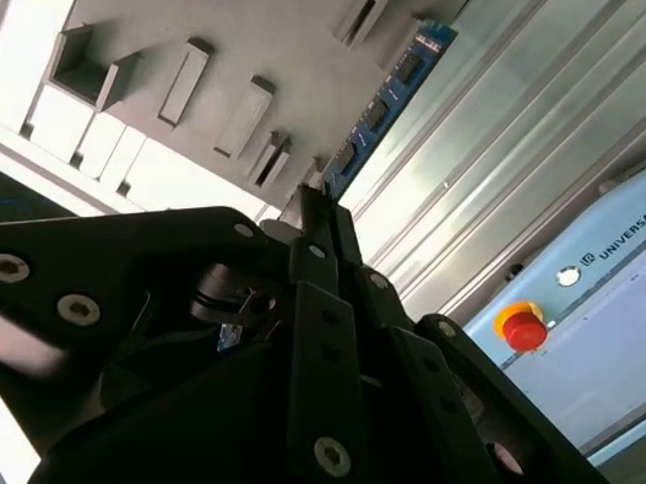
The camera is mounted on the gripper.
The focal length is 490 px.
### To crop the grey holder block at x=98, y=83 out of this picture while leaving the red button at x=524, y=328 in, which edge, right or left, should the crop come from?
left

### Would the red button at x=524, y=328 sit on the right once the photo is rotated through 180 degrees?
no

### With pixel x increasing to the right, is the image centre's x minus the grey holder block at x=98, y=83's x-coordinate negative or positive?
positive

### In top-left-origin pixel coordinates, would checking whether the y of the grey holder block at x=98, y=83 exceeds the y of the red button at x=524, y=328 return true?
no

